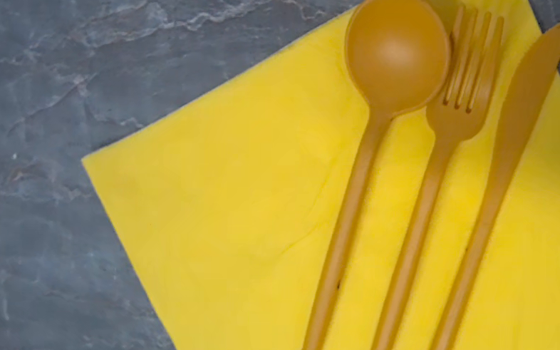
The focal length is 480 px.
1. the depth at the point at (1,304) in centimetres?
Around 28.8 centimeters.
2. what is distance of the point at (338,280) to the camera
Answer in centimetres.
Around 20.7 centimeters.
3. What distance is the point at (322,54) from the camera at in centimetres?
Around 20.0 centimeters.
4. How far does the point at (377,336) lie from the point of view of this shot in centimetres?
Around 20.3 centimeters.
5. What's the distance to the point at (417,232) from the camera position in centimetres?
Around 18.8 centimeters.
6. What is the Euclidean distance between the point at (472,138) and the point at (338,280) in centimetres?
Around 7.9 centimeters.
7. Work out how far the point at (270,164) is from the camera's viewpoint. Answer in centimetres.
Around 21.6 centimeters.
